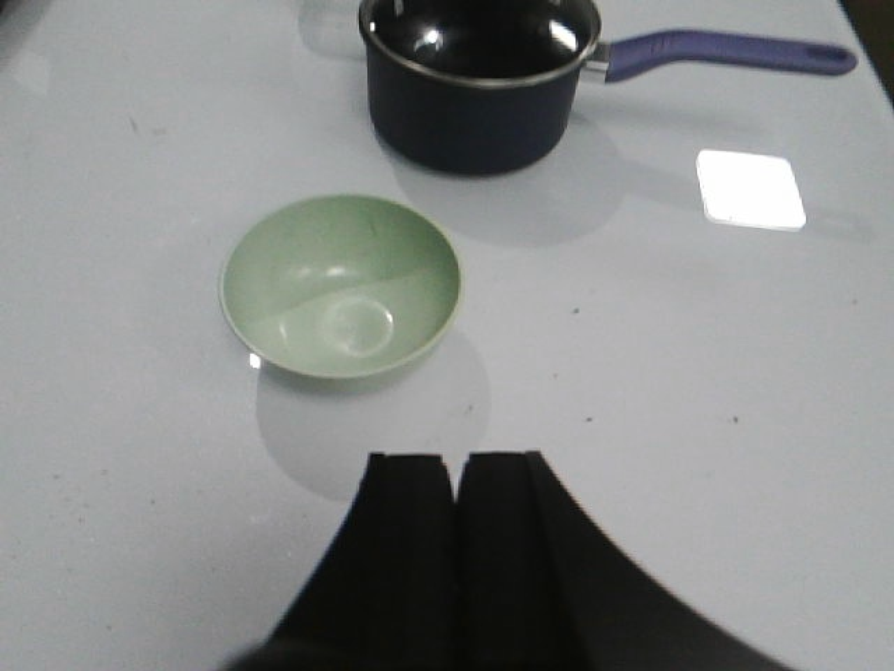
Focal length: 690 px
In the picture, is the blue handle near (637,55) further left or further right than the green bowl near (340,290)?

right

Estimate the width of the green bowl near (340,290): is it above 8 cm?

yep

If the blue handle near (637,55) is your reference, is the green bowl near (340,290) up or down in this image?

down

